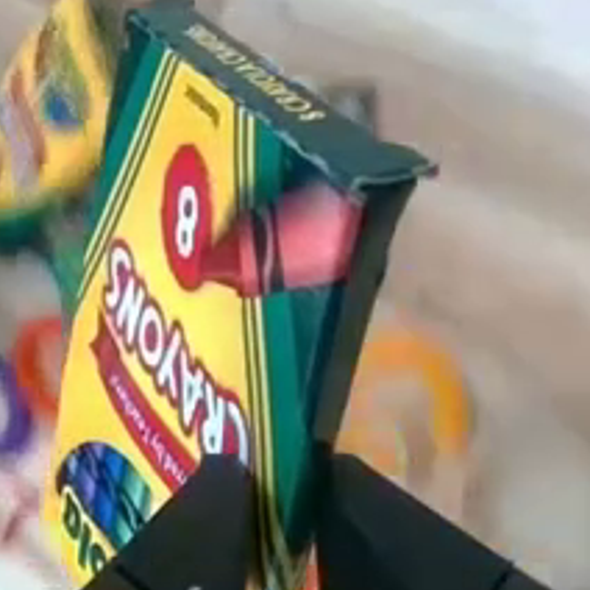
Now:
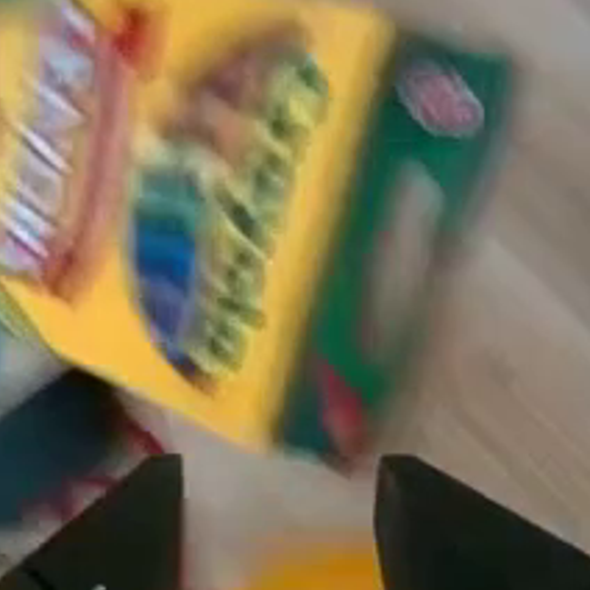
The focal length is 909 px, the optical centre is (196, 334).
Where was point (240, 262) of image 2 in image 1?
hidden
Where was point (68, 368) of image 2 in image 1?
hidden
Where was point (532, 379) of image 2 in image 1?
[421, 221]
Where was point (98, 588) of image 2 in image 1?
on the gripper
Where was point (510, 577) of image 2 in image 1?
on the gripper
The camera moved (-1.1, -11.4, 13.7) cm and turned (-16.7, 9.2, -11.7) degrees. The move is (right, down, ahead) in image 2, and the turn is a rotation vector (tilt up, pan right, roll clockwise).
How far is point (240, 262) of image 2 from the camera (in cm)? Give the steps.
In image 1: hidden, so can't triangulate
Depth by eye ≈ 14.6 cm
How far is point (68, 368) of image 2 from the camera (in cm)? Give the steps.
In image 1: hidden, so can't triangulate
Depth by eye ≈ 17.6 cm
